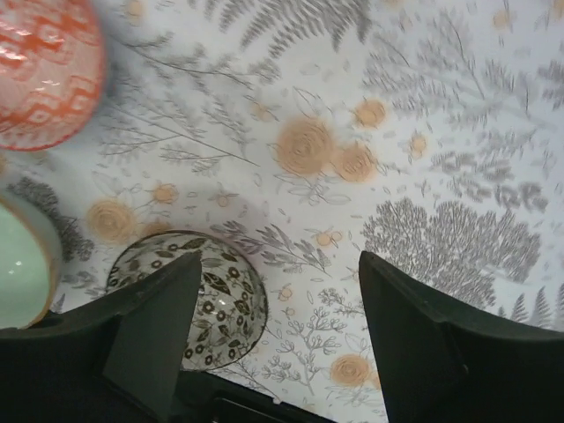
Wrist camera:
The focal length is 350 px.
Question: The pale green bowl at (x=32, y=299) or the dark grey patterned bowl at (x=230, y=315): which is farther from the fingertips of the gripper?
Answer: The pale green bowl.

Question: Would a 300mm advance of the gripper leave its fingertips short of the spot where they're even with the red diamond-patterned ceramic bowl at (x=51, y=44)?
Answer: Nope.

Question: Direction check: does moving the dark grey patterned bowl at (x=230, y=315) to the red diamond-patterned ceramic bowl at (x=51, y=44) mean going left or right in the image?
Answer: Left.

